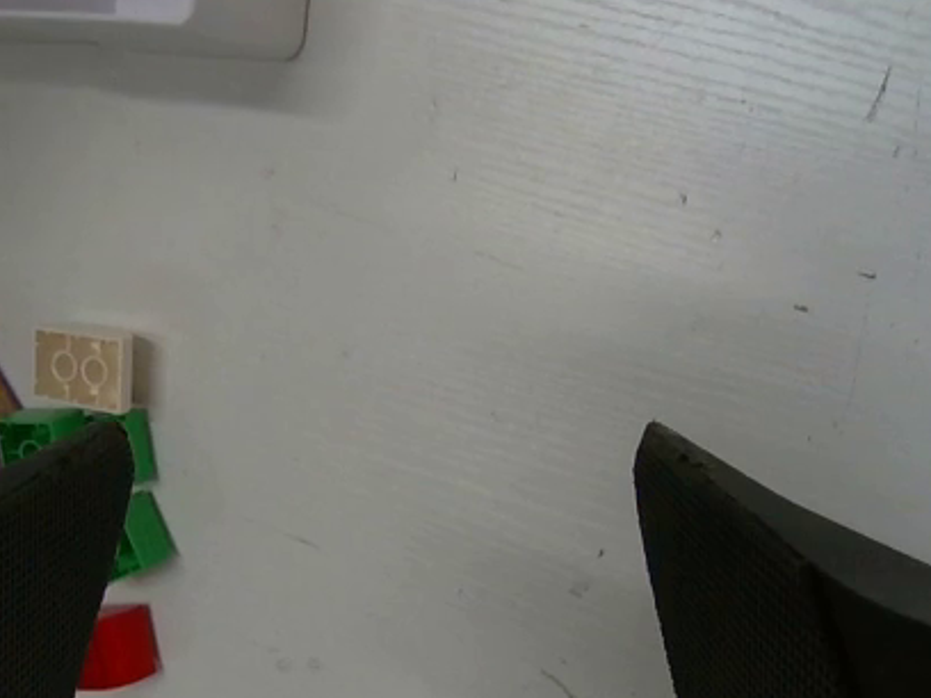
Q1. What's the distance from my viewpoint to the green brick at 147,546, in cm?
A1. 37.8

Q2. i wonder if the small tan plastic brick at 85,363 is wider than 2 cm
(Y/N)
A2. Y

